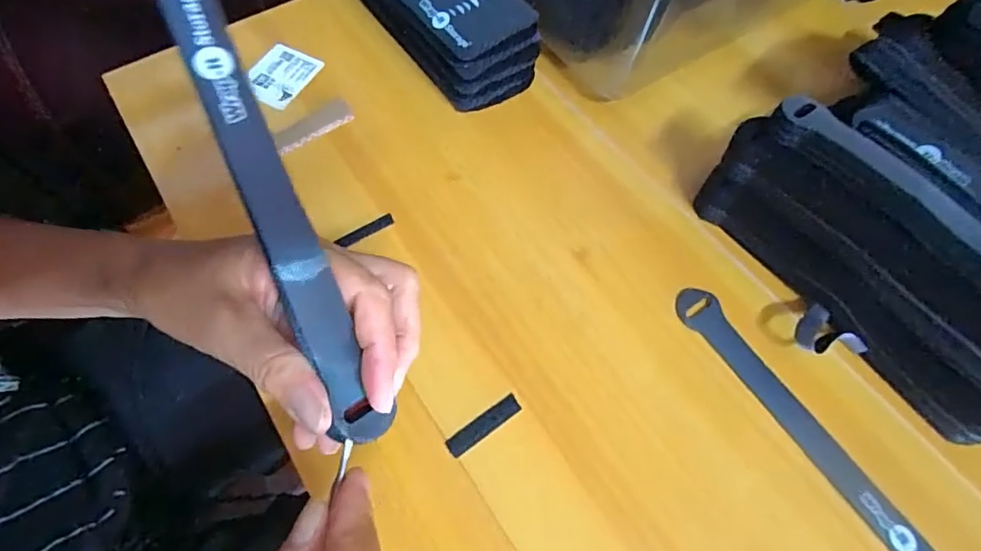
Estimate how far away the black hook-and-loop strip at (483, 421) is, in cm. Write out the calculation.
Edge pixels: (448, 451), (517, 401)
Actual size ≈ 4.8 cm
Size in the image = √((517 - 448)² + (451 - 401)²) = 85 px
Focal length ≈ 540 px
Distance from the camera = focal length · actual size / size in the image = 540 · 4.8 / 85 = 30.5 cm
